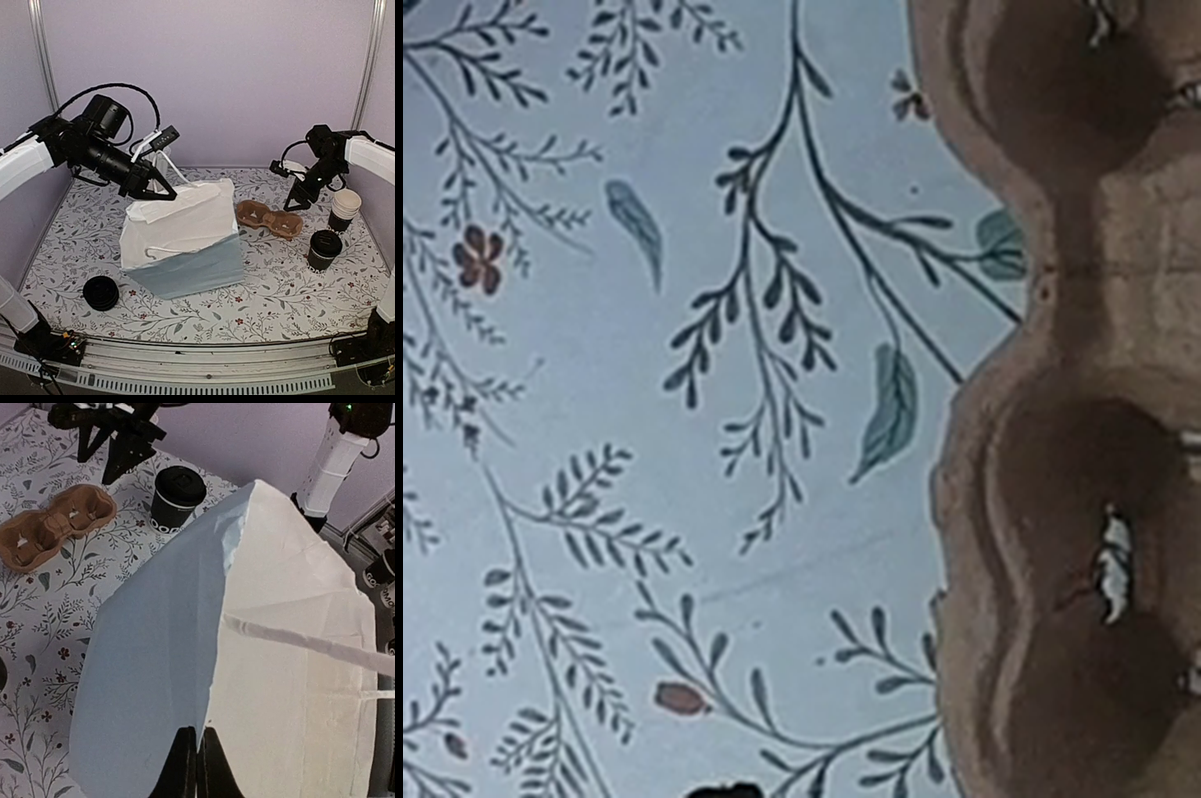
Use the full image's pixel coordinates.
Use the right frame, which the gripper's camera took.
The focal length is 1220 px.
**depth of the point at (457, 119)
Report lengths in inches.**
10.3 inches

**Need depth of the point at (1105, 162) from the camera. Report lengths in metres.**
0.197 metres

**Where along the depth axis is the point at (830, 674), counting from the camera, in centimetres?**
24.7 centimetres

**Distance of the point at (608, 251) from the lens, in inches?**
10.0 inches

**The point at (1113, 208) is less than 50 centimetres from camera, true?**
yes

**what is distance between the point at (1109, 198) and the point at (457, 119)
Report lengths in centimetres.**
14.9 centimetres

